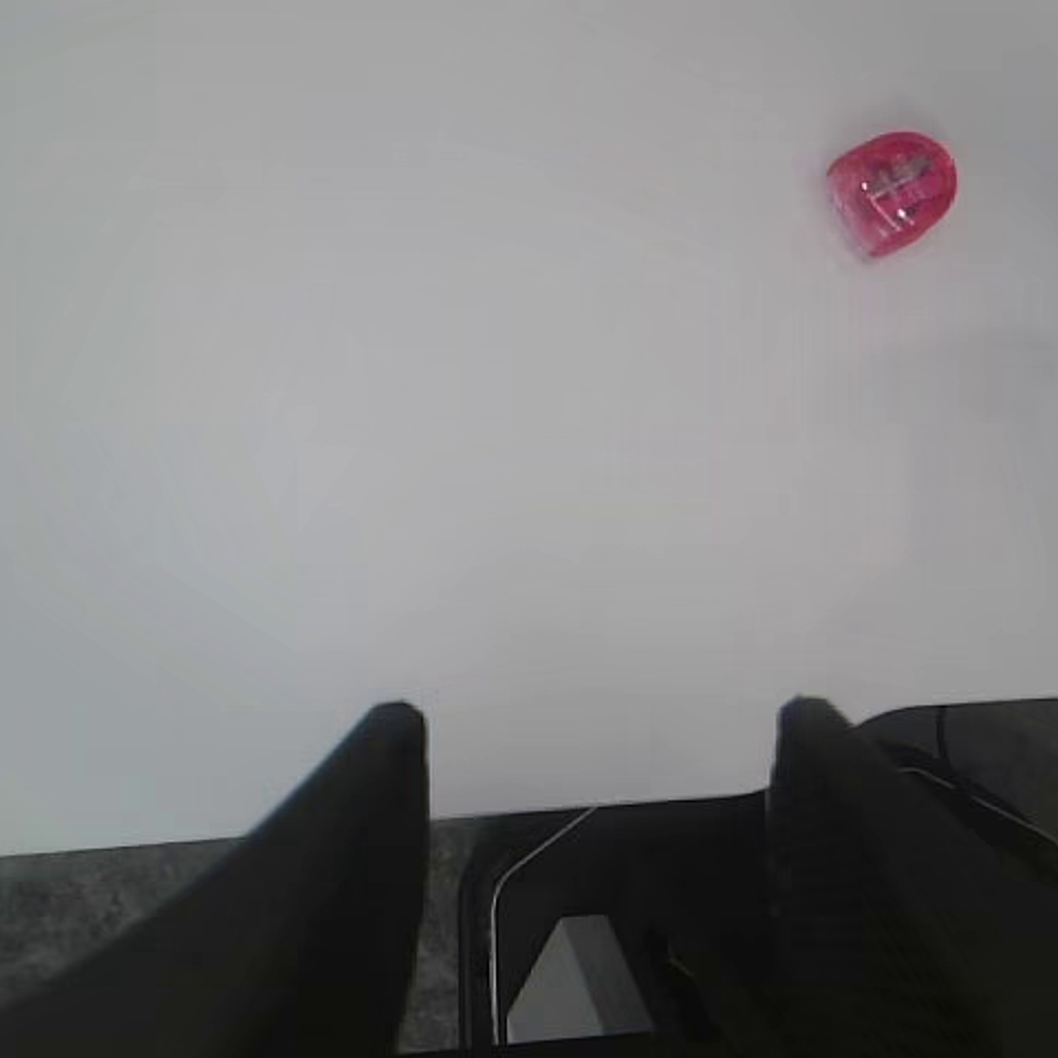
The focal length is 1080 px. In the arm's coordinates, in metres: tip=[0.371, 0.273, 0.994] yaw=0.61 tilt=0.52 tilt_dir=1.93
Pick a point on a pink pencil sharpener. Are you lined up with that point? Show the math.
Pink pencil sharpener: at (895, 186)
Going straight down, the gripper lands at: (488, 687)
Gap right in the image: about 0.134 m
Gap up in the image: about 0.169 m
Image right, in the arm's axes = (cos(yaw), sin(yaw)) = (cos(0.61), sin(0.61)) = (0.820, 0.573)
Image up, in the arm's axes = (-sin(yaw), cos(yaw)) = (-0.573, 0.820)
Move = gap right * image right + gap up * image up = 0.134 * (0.820, 0.573) + 0.169 * (-0.573, 0.820) = (0.013, 0.215) m
New position = tip + move = (0.371, 0.273) + (0.013, 0.215) = (0.384, 0.488) m
Length of the move = sqrt(0.013^2 + 0.215^2) = 0.215 m
Lined up (within 0.02 m)? 0.215 >= 0.02, so no
